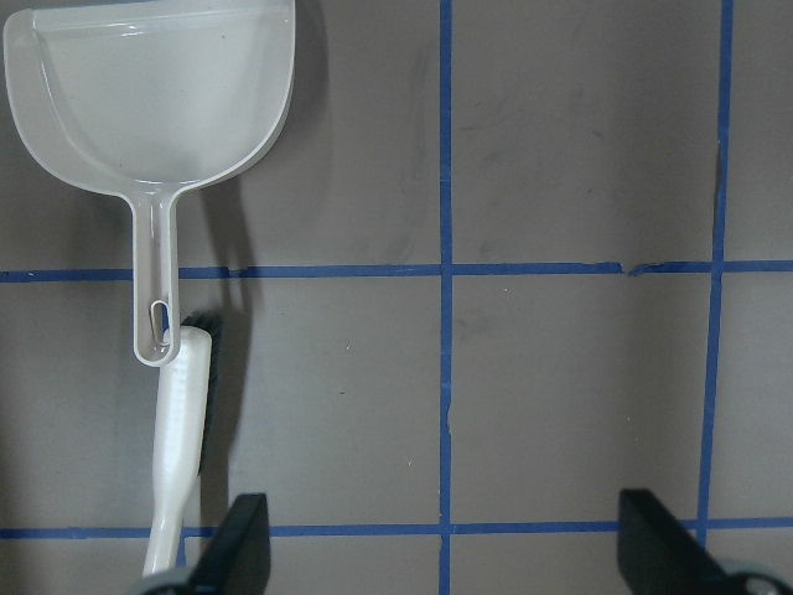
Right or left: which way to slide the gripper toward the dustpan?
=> Left.
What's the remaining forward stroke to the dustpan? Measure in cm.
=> 33.7 cm.
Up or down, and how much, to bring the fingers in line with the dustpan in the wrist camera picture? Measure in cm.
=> 18.8 cm up.
